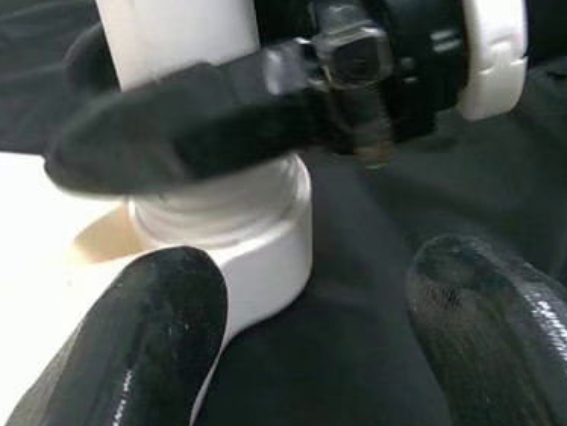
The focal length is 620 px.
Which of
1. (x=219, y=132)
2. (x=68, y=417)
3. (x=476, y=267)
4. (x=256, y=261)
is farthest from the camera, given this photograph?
(x=256, y=261)

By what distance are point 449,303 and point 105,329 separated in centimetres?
4.5

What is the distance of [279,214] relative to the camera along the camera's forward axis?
0.614 ft

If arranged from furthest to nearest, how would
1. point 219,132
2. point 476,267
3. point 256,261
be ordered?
1. point 256,261
2. point 219,132
3. point 476,267

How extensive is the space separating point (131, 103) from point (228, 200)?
2.07 inches

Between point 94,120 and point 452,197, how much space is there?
0.548ft

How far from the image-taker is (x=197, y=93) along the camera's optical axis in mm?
122

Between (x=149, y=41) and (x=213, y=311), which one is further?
(x=149, y=41)

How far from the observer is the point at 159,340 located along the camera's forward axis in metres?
0.070

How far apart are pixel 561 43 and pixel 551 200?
124mm

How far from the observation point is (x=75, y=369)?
0.209 ft

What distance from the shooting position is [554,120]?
289 mm

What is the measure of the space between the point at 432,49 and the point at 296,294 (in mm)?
106

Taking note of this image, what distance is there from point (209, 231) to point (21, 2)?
33.1 centimetres

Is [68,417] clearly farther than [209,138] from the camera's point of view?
No

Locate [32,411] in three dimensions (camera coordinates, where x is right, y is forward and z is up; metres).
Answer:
(-0.025, 0.060, -0.020)

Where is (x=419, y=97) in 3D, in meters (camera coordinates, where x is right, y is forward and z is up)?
(0.029, 0.136, 0.025)

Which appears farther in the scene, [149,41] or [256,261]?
[256,261]

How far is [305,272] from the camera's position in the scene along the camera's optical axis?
20.8 cm

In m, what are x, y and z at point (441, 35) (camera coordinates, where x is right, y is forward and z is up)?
(0.032, 0.128, 0.036)

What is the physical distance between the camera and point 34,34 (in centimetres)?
38.6

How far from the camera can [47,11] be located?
409 mm

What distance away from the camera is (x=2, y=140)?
29.8 cm
